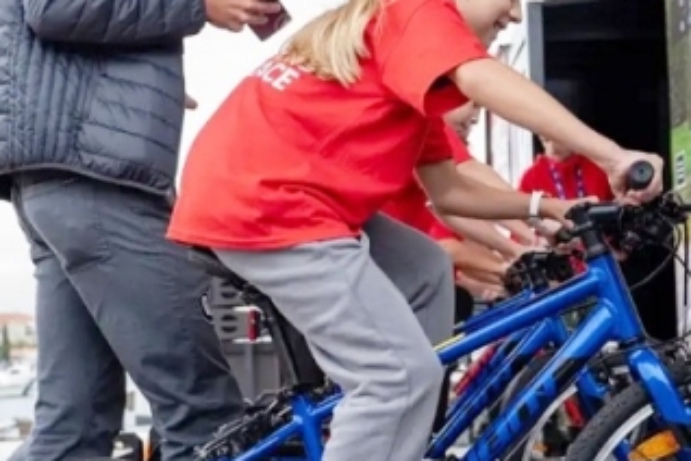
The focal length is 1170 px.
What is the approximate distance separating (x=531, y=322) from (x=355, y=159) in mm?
388

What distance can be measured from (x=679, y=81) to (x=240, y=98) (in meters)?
4.67

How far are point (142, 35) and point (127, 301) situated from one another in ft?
1.47

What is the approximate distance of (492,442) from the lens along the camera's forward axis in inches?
70.0

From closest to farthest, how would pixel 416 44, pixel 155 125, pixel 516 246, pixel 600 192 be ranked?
pixel 416 44 < pixel 155 125 < pixel 516 246 < pixel 600 192

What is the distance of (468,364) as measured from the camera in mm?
2117

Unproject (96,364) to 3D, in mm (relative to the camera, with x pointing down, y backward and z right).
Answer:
(250, -2172, -465)

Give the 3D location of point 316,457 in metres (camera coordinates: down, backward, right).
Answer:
(0.36, -1.85, -0.05)

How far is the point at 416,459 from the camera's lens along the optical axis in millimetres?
1643

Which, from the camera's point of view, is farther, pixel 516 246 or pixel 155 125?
pixel 516 246

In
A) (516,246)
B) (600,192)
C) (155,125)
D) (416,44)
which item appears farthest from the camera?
(600,192)

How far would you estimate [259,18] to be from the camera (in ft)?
6.93

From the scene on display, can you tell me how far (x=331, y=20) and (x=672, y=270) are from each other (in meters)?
4.29

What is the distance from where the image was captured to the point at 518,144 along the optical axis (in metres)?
9.08

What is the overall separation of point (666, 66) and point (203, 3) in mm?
5179

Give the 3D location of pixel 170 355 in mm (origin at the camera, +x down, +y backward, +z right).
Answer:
(211, -1961, -295)

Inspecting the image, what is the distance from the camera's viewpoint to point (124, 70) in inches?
79.8

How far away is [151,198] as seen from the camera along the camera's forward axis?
201 cm

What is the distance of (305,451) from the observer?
6.20ft

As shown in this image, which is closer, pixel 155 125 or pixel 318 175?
pixel 318 175

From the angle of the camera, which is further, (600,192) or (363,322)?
(600,192)

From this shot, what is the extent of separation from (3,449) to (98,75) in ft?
58.3

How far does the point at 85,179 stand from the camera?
198cm
